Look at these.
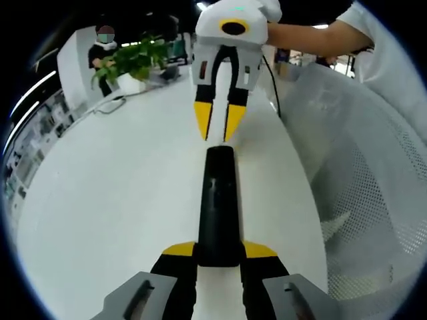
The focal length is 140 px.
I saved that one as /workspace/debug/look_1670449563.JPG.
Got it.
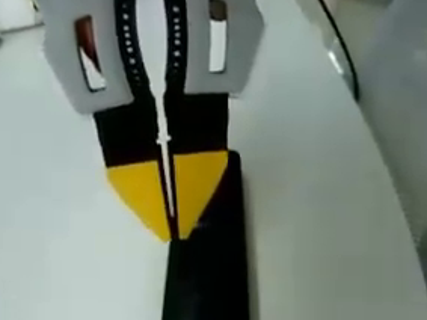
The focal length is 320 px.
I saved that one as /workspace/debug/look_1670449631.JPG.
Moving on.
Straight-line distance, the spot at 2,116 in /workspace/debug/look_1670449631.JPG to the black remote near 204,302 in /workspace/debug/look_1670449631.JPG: 28.8 cm.
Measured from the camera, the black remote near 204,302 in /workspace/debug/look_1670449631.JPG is 12.9 cm away.
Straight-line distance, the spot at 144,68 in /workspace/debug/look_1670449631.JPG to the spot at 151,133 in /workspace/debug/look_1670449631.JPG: 2.5 cm.
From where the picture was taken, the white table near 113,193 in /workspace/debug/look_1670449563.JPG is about 16.4 cm away.
